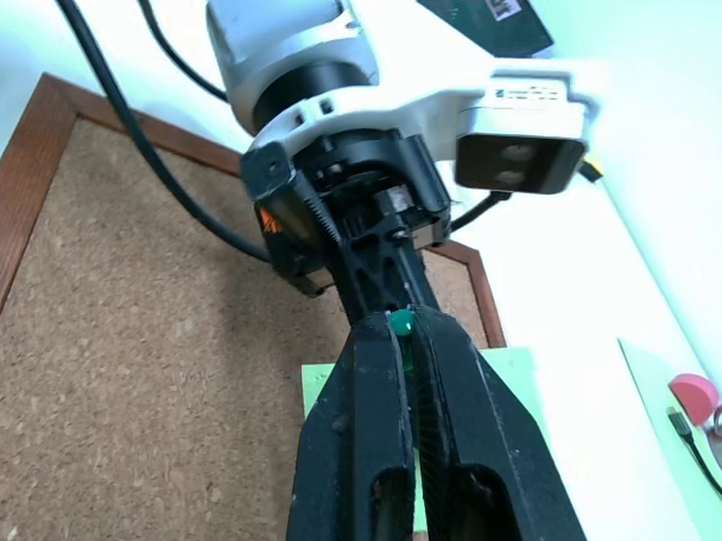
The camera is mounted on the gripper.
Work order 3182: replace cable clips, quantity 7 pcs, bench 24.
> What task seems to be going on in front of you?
Two robot grippers seem to be working together on a small green item over a corkboard.
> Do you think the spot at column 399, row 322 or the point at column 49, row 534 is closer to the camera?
spot at column 399, row 322
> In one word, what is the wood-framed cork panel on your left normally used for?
Pinning
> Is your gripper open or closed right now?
Nearly closed
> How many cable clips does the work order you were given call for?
The work order calls for 7 cable clips.
